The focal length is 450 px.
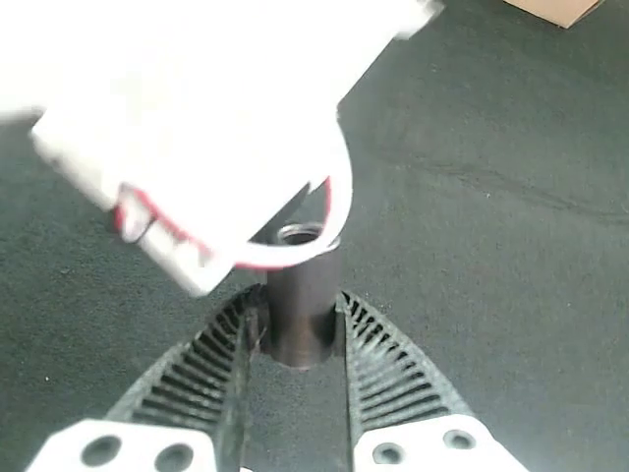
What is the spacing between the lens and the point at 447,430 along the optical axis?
81 millimetres

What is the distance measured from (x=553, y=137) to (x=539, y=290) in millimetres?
131

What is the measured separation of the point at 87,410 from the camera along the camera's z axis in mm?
213

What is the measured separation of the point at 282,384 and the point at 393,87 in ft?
0.721

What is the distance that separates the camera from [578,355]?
0.294 m

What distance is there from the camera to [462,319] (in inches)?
11.04

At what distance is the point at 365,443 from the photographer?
0.079m

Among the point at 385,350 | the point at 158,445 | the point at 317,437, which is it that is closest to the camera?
the point at 158,445

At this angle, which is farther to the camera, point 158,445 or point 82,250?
point 82,250

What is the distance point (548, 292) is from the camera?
30.4 centimetres

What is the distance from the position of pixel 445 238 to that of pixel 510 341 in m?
0.076

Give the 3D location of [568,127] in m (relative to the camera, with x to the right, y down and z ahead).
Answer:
(0.210, -0.083, 0.364)

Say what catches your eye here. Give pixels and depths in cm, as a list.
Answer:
- sleeve (301, 295): 11.8 cm

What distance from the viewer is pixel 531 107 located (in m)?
0.359

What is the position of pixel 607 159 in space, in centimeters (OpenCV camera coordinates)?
(24.3, -5.6, 36.5)

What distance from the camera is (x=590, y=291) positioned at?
0.314m

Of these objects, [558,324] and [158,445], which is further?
[558,324]

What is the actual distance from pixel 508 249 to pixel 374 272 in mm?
102
